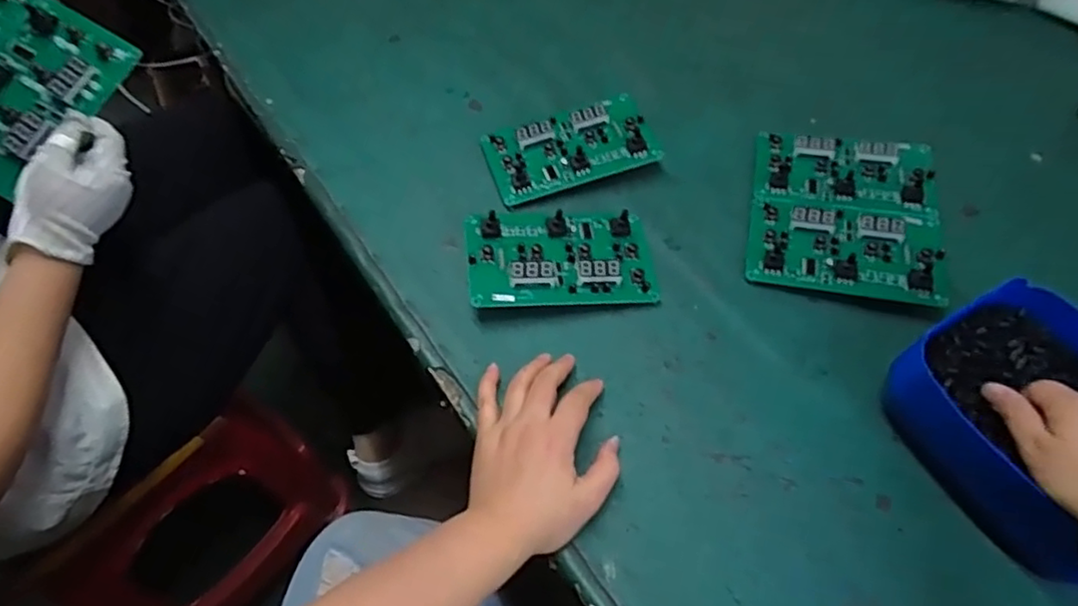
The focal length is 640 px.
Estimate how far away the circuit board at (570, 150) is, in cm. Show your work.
Opposite edges: (490, 174), (646, 125)
Actual span ≈ 16.8 cm
Span in pixels = √((646 − 490)² + (174 − 125)²) = 164 px
Distance from the camera = focal length × actual span ÷ span in pixels = 640 × 16.8 ÷ 164 = 65.6 cm
